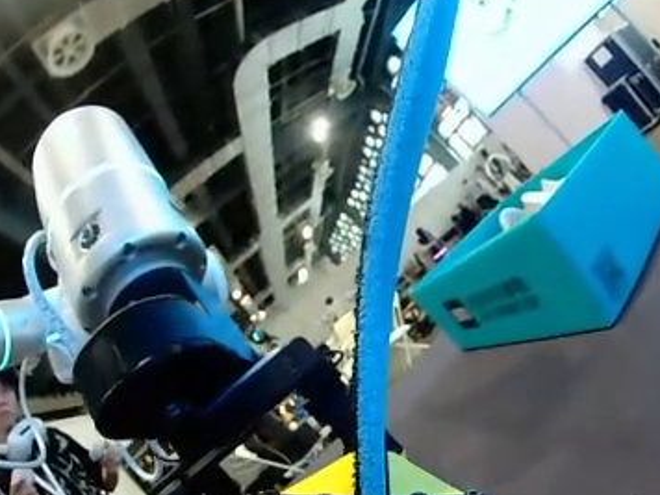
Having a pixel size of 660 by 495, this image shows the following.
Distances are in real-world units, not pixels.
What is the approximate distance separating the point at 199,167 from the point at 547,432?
669.6cm

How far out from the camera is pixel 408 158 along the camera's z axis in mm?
68

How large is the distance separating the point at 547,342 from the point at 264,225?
297.71 inches

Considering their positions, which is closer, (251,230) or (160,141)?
(160,141)

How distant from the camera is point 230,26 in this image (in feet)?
15.405

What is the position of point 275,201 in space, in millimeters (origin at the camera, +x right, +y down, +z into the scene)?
(-1094, -939, 7751)

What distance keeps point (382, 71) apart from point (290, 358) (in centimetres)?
744.1

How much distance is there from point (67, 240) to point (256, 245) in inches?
302.07

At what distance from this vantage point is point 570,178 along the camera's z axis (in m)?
0.344

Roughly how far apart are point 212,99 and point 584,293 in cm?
602.0

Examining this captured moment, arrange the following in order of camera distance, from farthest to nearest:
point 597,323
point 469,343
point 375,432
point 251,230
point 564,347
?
point 251,230 > point 469,343 > point 564,347 > point 597,323 > point 375,432

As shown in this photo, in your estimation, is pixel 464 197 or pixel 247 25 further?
pixel 464 197

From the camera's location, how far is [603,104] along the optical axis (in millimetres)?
4104

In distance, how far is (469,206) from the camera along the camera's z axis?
6.575 metres

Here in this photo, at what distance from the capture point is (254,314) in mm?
7233

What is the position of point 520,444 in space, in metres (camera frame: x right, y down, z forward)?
(0.166, 0.169, 0.282)

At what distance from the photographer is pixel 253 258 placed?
7.777 meters

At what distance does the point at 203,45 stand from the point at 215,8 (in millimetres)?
565

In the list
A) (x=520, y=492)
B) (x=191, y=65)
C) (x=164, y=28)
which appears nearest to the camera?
(x=520, y=492)

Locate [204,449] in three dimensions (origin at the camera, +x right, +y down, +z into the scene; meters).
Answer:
(-0.066, 0.098, 0.170)

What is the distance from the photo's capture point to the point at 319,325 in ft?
22.655

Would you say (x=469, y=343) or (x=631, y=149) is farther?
(x=469, y=343)

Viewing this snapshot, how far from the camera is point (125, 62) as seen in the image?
162.21 inches
